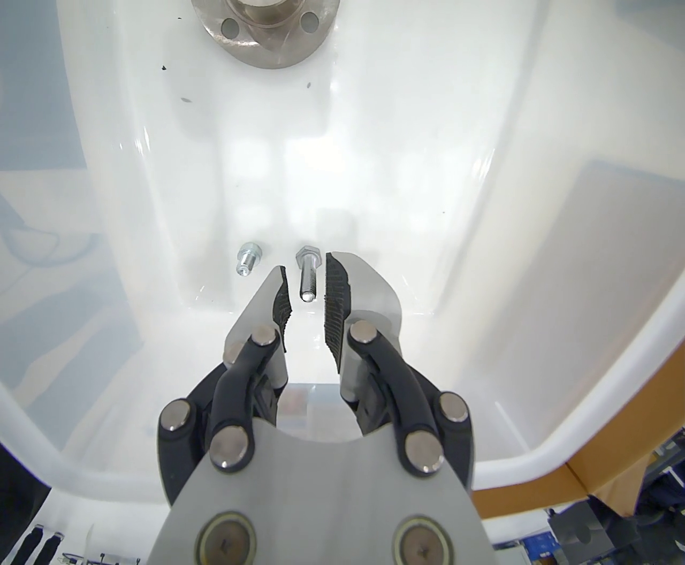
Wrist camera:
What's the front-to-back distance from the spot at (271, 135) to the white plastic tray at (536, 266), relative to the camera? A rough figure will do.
4 centimeters
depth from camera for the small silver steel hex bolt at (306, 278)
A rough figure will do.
13 centimeters
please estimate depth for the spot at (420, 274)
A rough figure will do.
16 centimeters
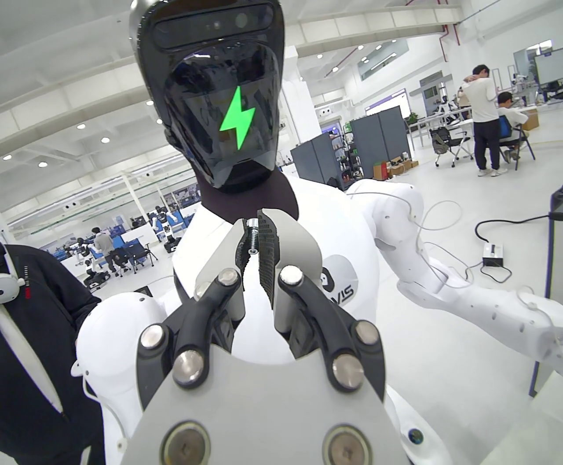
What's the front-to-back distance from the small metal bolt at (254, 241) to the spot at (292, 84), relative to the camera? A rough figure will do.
492 centimeters
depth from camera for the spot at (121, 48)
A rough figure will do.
348 centimeters
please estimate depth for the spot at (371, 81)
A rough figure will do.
629 centimeters
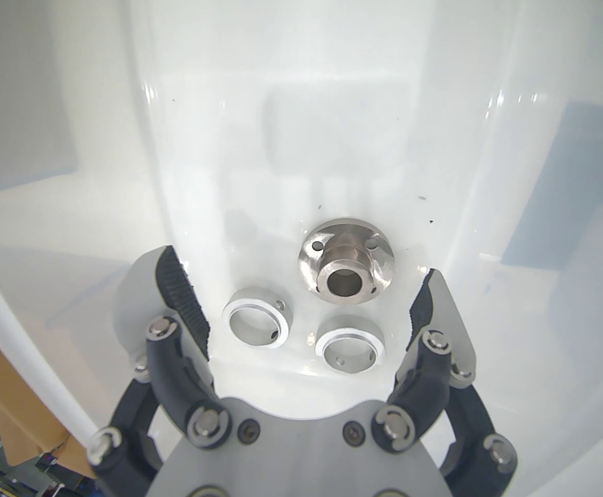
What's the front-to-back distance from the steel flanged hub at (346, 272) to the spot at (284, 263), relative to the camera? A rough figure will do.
3 centimeters
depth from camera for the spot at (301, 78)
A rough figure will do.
12 centimeters
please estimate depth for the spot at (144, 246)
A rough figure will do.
18 centimeters
